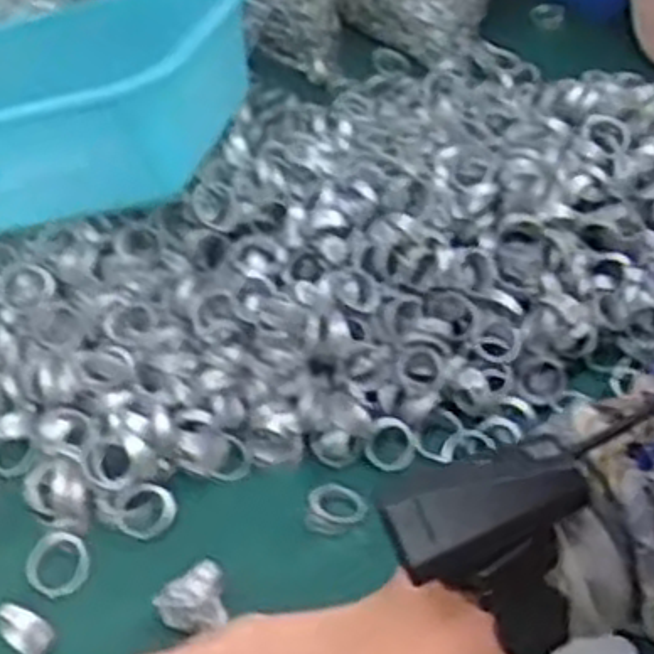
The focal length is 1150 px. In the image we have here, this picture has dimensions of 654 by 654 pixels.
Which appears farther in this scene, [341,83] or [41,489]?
[341,83]

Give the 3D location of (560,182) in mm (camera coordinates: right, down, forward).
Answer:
(129, -79, 622)

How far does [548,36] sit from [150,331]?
46.7 cm

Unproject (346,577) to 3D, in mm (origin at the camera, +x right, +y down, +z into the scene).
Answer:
(9, 114, 534)

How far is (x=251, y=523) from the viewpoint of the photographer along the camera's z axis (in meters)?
0.557

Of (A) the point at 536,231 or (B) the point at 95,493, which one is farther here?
(A) the point at 536,231

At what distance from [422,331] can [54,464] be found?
187 millimetres

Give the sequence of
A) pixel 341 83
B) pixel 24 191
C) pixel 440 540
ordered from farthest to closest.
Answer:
pixel 341 83 > pixel 24 191 > pixel 440 540

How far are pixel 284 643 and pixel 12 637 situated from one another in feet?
0.446

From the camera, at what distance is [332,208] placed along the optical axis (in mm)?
612

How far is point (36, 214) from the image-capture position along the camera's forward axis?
67.8cm

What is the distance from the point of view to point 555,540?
41.7 centimetres

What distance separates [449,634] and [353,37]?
0.557 m

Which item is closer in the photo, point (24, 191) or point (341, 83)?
point (24, 191)

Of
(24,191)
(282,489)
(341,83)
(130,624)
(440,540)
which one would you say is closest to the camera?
(440,540)

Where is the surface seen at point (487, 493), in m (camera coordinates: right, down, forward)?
(0.056, 0.057, 0.400)

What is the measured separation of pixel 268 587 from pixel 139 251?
0.195 metres

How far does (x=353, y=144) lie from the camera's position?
2.327 feet

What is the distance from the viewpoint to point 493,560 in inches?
15.72

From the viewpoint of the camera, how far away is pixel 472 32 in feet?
2.854

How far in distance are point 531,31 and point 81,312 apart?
47.0 centimetres

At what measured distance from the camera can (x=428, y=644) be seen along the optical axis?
1.353 feet

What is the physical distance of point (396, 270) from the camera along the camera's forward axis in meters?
0.601
